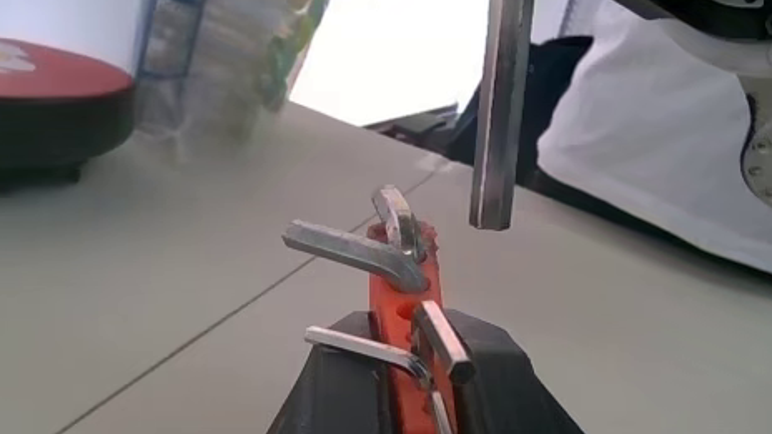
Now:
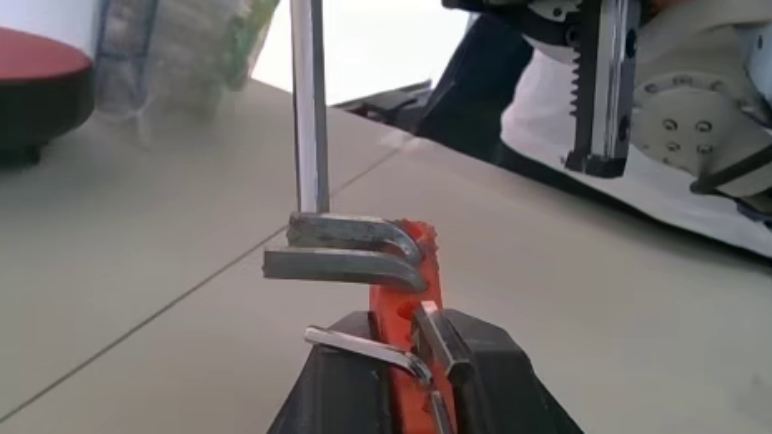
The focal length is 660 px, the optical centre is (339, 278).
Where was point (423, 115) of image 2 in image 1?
[451, 138]
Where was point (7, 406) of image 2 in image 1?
[42, 431]
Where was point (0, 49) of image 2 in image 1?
[44, 67]
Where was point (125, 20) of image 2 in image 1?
[167, 41]
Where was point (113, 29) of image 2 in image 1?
[155, 49]
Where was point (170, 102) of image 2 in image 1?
[208, 122]
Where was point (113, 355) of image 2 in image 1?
[150, 380]
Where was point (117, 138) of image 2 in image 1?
[155, 157]
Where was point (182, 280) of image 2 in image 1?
[219, 303]
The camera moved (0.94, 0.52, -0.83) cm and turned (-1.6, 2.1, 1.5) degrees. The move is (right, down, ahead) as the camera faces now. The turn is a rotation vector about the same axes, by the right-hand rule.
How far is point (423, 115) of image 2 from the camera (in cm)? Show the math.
Same point in image 1: (451, 138)
Lens distortion: small
Without the rotation = (451, 138) rotated by (1.6, -2.1, -1.5) degrees = (423, 117)
Disparity in y = 117 - 115 = 2 px, too small to triangulate
Depth by eye ≈ 85.1 cm
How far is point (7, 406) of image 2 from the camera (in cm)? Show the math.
Same point in image 1: (42, 431)
Lens distortion: small
Without the rotation = (42, 431) rotated by (1.6, -2.1, -1.5) degrees = (18, 422)
Disparity in y = 422 - 406 = 16 px
Pixels from centre = 422 - 278 = 144 px
Depth = (focal length · move down - pixels from centre · move ahead) / disparity = (660 · 0.52 - 144 · (-0.83)) / 16 = (343.2 - (-119.52)) / 16 = 462.72 / 16 = 28.9 cm
